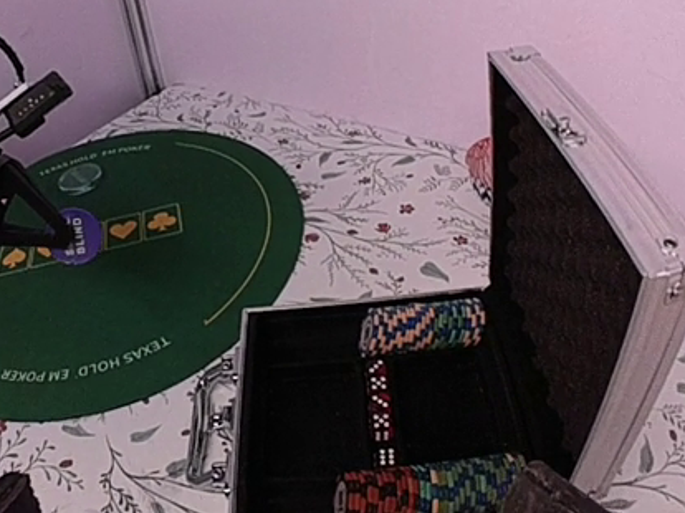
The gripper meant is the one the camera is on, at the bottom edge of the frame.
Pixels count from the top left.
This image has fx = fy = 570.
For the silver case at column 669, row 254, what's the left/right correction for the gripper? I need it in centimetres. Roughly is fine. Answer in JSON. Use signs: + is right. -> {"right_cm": 14}
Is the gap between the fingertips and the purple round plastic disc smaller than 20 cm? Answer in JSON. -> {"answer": false}
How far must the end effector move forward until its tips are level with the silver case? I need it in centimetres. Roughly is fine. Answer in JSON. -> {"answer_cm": 8}
